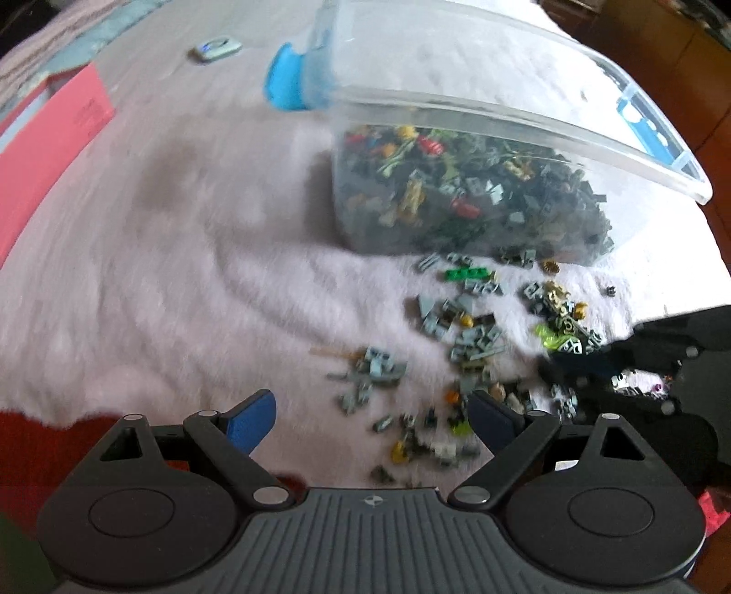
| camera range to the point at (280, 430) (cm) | 18.4 |
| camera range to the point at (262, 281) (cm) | 21.8 |
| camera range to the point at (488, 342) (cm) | 21.5 |
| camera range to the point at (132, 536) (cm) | 3.9 |
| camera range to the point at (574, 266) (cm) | 24.9 |
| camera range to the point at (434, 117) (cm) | 11.7 |
